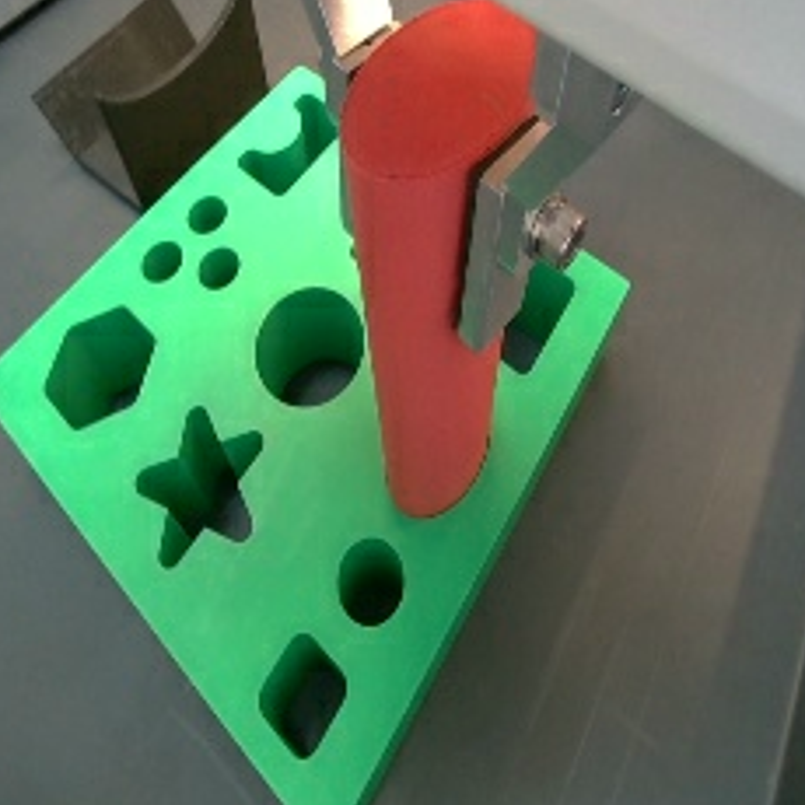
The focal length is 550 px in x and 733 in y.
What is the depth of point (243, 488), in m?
0.23
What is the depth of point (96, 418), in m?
0.29
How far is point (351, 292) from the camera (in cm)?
27.4
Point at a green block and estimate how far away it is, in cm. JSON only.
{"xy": [313, 617], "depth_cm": 21.0}
